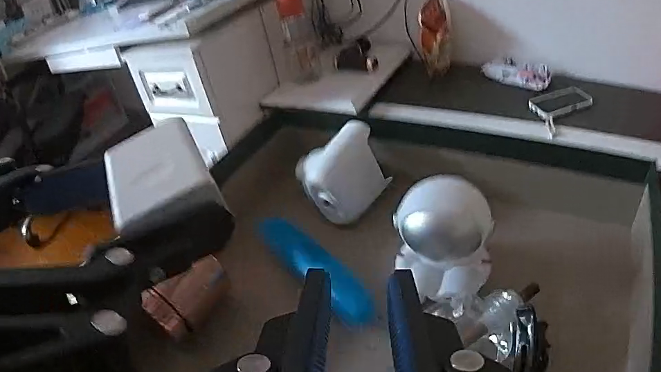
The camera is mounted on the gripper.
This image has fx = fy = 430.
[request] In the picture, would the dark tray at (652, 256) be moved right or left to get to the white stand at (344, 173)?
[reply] left
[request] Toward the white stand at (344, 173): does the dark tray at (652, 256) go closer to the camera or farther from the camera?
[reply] farther
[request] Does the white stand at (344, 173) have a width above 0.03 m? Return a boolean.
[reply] true
